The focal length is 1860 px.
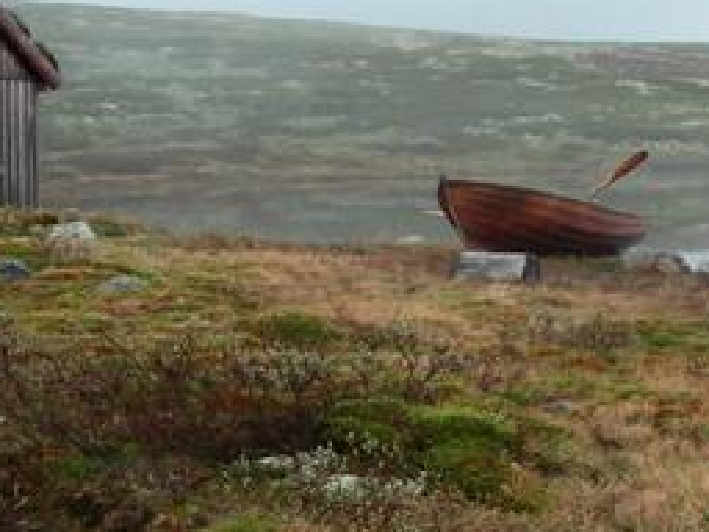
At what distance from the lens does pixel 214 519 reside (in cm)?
978

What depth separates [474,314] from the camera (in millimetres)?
19446

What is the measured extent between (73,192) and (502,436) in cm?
5044

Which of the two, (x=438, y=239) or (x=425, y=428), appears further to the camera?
(x=438, y=239)

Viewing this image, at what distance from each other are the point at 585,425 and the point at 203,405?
121 inches

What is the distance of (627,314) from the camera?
20158 mm

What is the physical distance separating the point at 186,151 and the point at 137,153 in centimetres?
217

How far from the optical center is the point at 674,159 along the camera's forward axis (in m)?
81.5

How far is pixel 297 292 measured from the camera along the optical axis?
68.2 feet

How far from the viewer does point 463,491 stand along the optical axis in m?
10.6

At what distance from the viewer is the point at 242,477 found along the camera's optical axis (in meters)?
10.5

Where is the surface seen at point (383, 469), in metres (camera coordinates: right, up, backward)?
(0.16, -1.18, -10.85)

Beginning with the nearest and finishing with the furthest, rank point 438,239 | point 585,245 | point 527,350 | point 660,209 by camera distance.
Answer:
point 527,350 → point 585,245 → point 438,239 → point 660,209

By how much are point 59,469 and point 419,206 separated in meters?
43.2

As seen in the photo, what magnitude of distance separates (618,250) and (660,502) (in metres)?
18.1

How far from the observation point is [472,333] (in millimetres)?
17578

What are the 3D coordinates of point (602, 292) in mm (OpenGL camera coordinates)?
(2983, -322, -23028)

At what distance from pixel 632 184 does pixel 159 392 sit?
5513 cm

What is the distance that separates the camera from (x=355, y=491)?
10.1m

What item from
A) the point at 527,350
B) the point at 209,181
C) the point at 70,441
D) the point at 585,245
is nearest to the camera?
the point at 70,441

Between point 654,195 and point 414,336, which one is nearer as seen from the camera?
point 414,336

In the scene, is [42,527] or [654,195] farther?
[654,195]

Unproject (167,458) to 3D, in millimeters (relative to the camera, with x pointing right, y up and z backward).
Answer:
(-1086, -1116, -10734)
